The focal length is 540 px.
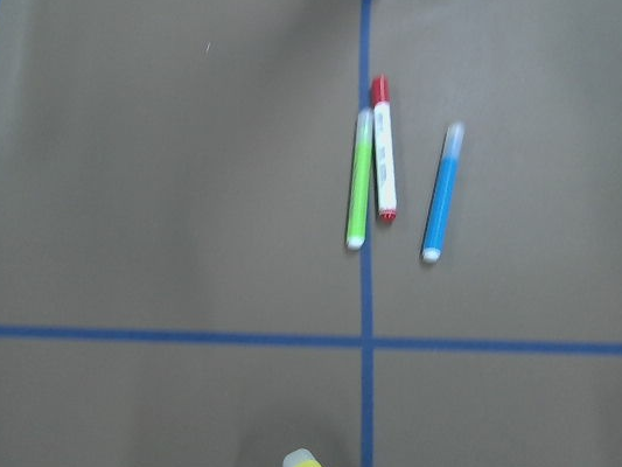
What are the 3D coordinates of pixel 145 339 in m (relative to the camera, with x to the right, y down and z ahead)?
(-0.135, 0.086, 0.437)

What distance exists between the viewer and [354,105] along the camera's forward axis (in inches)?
21.02

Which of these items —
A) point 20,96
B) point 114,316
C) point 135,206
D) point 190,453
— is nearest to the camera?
point 190,453

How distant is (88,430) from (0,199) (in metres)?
0.22

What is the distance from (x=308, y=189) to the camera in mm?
500

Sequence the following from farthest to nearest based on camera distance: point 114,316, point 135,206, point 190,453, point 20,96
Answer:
point 20,96 → point 135,206 → point 114,316 → point 190,453

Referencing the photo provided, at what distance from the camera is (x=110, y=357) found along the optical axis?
43.1cm

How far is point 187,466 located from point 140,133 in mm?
301

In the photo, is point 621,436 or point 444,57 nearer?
point 621,436

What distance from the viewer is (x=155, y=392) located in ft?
1.39

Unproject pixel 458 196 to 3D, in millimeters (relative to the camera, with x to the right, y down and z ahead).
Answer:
(135, -34, 502)

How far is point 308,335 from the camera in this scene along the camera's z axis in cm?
44.4

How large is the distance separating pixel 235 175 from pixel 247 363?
17.4 centimetres

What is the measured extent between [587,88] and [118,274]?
0.48 metres

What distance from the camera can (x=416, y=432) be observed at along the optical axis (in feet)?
1.37

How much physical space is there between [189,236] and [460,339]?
0.810 feet

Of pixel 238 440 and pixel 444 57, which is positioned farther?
pixel 444 57

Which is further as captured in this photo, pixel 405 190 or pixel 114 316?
pixel 405 190

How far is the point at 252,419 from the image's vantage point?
1.369 feet

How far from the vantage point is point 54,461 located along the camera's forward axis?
0.41 meters

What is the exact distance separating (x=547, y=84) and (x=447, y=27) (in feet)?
0.38

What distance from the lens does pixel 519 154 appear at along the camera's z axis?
1.709 feet

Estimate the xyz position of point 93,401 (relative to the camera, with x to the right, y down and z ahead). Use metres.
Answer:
(-0.170, 0.131, 0.419)
